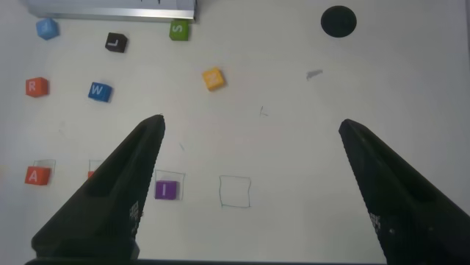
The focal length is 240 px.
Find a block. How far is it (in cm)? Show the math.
Position in the image: (46, 26)
Edges: (43, 19), (50, 37)
Size in the image = sqrt((50 - 43)^2 + (37 - 19)^2) = 19 px
Real size ≈ 3.5 cm
Distance from the camera = focal length * real size / size in the image = 240 * 3.5 / 19 = 44.2 cm
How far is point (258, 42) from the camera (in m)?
0.416
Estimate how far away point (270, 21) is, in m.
0.419
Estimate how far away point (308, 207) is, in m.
0.370
